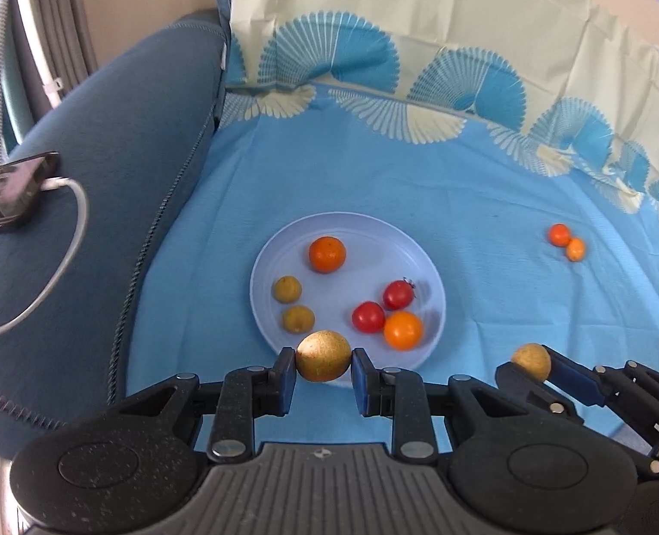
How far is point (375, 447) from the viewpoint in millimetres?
59

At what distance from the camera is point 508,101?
0.53 m

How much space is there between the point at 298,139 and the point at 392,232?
0.724 ft

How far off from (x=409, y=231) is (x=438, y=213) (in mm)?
61

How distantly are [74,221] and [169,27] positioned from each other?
48.5cm

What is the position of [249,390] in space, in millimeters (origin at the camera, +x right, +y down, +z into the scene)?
(-23, 35, 86)

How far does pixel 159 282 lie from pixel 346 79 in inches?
18.67

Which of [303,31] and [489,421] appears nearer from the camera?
[489,421]

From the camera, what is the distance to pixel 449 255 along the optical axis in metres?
0.38

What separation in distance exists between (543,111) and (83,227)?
2.596 feet

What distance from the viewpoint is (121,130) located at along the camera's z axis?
0.826ft

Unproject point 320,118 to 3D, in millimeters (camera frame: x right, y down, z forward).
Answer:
(-15, -251, 498)

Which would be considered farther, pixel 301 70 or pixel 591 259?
pixel 301 70

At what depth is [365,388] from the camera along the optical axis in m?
0.10

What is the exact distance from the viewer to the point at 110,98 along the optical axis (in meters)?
0.26

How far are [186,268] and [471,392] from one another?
29.3 centimetres

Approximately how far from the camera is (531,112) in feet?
1.75

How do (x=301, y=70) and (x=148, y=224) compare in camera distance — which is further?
(x=301, y=70)

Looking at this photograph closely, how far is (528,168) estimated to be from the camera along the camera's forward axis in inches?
19.95

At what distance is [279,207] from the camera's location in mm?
380

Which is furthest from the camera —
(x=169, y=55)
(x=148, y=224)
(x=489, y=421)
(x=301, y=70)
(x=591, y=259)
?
(x=301, y=70)

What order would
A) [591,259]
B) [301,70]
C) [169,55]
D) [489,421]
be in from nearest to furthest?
1. [489,421]
2. [169,55]
3. [591,259]
4. [301,70]

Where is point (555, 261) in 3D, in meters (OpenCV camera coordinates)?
(0.337, -0.012, 0.393)
